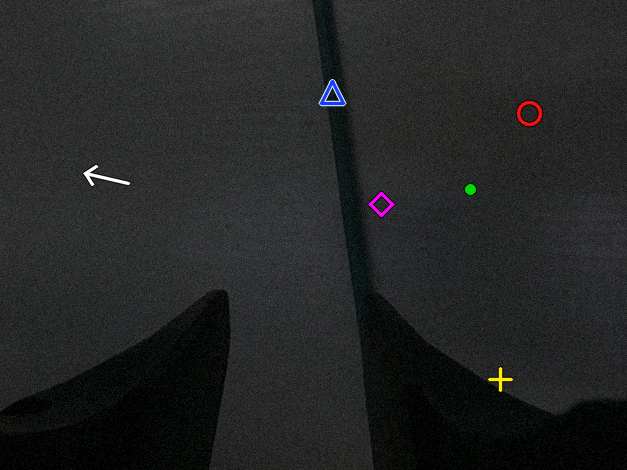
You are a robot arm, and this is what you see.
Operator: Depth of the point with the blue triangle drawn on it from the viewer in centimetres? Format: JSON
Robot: {"estimate_cm": 18.1}
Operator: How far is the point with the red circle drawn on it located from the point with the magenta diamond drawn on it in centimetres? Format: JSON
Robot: {"estimate_cm": 5.5}
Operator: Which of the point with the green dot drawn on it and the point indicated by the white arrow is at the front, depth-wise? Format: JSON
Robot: {"estimate": "point with the green dot drawn on it"}
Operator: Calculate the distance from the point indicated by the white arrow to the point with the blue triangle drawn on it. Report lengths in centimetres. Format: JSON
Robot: {"estimate_cm": 10.5}
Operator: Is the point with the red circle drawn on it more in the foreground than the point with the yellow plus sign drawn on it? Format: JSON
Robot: {"estimate": true}
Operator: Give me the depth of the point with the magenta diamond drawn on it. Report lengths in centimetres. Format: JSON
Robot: {"estimate_cm": 19.2}
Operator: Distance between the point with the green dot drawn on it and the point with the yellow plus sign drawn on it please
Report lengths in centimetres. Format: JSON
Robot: {"estimate_cm": 7.5}
